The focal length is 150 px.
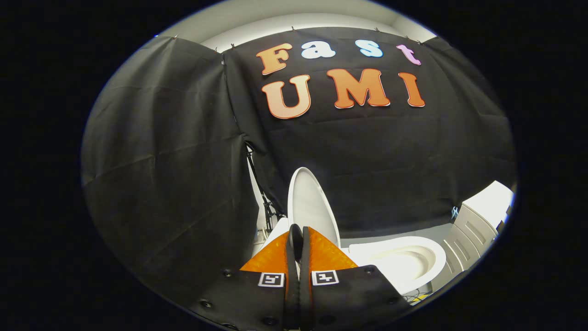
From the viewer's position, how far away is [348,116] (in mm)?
864

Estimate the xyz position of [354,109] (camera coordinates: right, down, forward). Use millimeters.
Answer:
(354, -453, 839)

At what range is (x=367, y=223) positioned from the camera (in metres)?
1.204

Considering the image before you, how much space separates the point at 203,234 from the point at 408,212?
5.216 ft

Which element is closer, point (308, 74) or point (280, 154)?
point (308, 74)

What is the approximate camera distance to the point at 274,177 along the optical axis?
125.9 centimetres

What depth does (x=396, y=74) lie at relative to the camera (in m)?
0.667

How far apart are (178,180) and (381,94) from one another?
1.307 metres

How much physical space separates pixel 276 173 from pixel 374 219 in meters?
0.993

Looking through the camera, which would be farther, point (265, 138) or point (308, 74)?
point (265, 138)

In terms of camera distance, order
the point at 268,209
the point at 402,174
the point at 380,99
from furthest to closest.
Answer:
the point at 268,209 > the point at 402,174 > the point at 380,99

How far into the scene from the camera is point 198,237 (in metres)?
0.621

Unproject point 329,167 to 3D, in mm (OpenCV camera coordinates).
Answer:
(214, -33, 1045)

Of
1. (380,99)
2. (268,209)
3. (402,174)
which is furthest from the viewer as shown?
(268,209)

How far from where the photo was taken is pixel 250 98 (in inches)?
36.33

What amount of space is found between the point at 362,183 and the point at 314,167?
38.3cm

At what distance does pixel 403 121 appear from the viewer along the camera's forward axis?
79.6 cm

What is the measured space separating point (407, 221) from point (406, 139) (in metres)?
0.897

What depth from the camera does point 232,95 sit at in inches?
34.08

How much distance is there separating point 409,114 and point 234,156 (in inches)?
50.36

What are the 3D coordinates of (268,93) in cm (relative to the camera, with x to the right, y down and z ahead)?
(-20.5, -60.8, 88.2)

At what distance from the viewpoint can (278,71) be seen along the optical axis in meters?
0.807

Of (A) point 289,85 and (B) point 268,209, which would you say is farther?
(B) point 268,209
